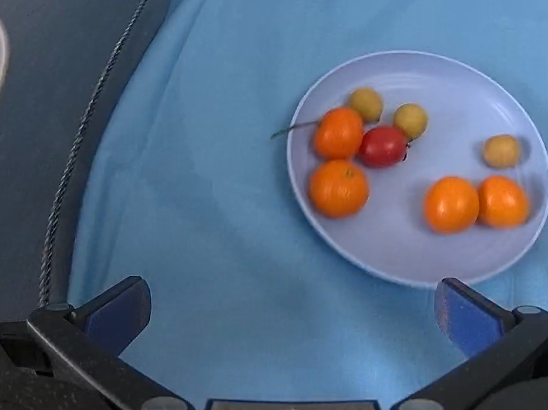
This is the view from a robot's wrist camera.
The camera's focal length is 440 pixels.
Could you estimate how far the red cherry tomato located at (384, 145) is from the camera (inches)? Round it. 12
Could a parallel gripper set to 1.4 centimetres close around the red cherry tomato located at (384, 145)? No
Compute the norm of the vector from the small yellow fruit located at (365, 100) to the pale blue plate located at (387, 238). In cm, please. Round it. 10
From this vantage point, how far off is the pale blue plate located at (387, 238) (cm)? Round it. 28
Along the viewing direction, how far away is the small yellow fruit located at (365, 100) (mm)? 320
